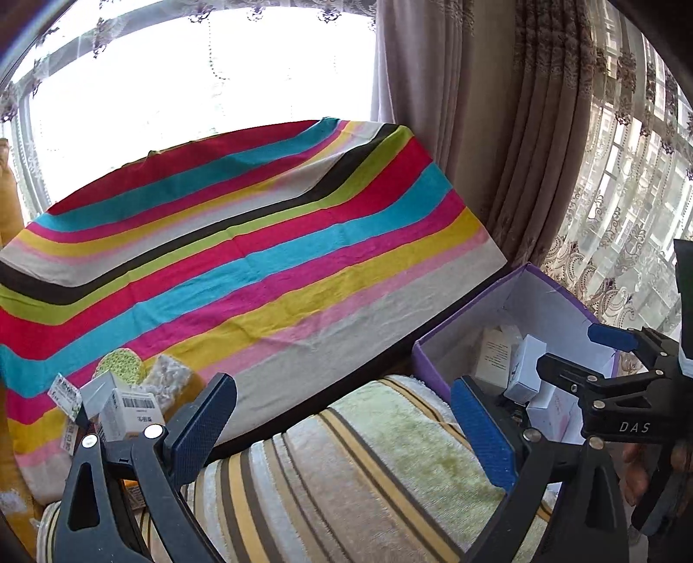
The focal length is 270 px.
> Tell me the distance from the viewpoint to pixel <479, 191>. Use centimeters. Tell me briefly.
Pixel <479, 191> lies at roughly 87.5cm from the camera.
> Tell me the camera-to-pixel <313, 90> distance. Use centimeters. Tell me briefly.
The distance between the lens and pixel <313, 90> is 57.3cm.
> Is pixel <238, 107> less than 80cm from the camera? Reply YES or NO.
YES
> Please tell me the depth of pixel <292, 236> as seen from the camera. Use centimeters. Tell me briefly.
Pixel <292, 236> is at a depth of 41.2cm.
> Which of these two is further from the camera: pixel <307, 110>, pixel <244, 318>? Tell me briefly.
Of pixel <307, 110> and pixel <244, 318>, the one farther from the camera is pixel <307, 110>.
